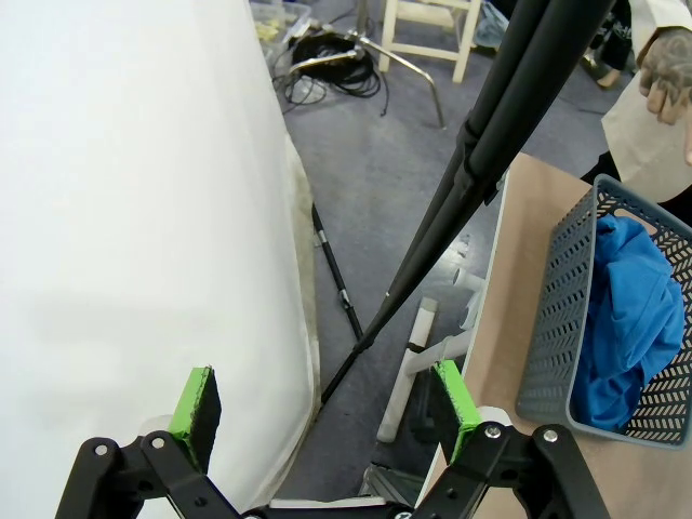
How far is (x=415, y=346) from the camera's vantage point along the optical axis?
1310mm

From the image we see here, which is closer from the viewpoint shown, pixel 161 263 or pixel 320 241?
pixel 161 263

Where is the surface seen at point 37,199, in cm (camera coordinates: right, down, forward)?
(-20.4, -4.5, 20.6)

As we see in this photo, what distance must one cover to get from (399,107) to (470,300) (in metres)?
0.89

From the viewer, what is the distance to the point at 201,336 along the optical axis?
45.6cm

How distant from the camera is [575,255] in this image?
399mm

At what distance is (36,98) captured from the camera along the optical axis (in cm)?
19.2

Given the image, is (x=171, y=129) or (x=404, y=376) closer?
(x=171, y=129)

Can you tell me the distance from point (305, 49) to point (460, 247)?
3.887 ft

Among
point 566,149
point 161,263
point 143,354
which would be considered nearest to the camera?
point 143,354

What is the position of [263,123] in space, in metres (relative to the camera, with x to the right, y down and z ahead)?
(-0.205, -0.384, 0.995)

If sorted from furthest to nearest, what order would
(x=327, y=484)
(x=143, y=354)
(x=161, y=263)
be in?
1. (x=327, y=484)
2. (x=161, y=263)
3. (x=143, y=354)

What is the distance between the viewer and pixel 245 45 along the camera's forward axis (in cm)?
86.0

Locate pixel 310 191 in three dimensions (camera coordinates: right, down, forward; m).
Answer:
(-0.110, -0.285, 1.476)

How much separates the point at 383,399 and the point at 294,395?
15.49 inches

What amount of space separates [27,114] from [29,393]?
7.33 inches

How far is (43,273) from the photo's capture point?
0.705 feet

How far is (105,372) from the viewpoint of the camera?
272mm

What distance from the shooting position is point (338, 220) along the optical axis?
145.2 centimetres

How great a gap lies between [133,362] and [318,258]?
1099mm

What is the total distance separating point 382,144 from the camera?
5.145 feet

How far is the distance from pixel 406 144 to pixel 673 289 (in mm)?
1336

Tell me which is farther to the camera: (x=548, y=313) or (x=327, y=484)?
(x=327, y=484)
